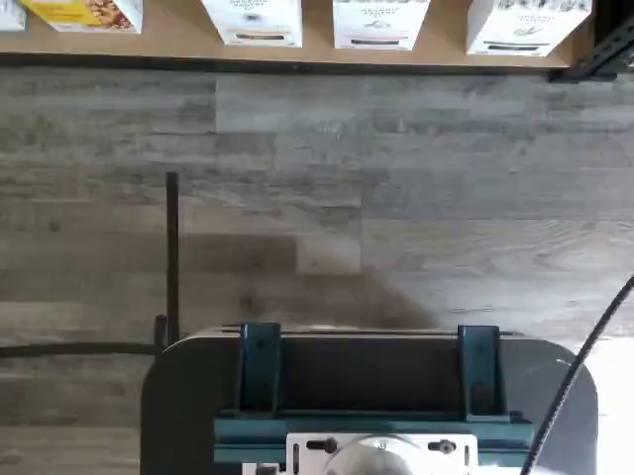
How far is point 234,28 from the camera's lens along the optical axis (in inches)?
33.53

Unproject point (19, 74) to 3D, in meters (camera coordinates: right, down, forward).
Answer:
(-0.515, -0.292, 1.011)

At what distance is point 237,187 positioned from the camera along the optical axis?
100.0 centimetres

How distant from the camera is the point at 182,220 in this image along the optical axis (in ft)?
3.29

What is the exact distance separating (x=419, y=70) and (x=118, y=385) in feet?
2.37

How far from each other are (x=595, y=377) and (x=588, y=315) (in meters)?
0.10

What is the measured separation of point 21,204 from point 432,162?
692 mm

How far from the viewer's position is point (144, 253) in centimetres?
100.4

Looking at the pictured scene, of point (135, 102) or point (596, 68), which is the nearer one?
point (596, 68)

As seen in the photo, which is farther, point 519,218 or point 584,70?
point 519,218

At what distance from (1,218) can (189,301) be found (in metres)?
0.35

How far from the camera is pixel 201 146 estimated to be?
100.2 cm

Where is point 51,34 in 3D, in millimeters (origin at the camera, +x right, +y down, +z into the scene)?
(-428, -334, 936)

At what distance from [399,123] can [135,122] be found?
1.451 feet

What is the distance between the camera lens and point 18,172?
3.315 feet

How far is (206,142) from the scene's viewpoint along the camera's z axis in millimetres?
1002

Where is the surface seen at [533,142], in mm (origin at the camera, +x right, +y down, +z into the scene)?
(342, -173, 988)

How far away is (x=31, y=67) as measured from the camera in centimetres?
101.1

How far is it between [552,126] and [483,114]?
11.3cm

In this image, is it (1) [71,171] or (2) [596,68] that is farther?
(1) [71,171]

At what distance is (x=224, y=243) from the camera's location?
1.00m
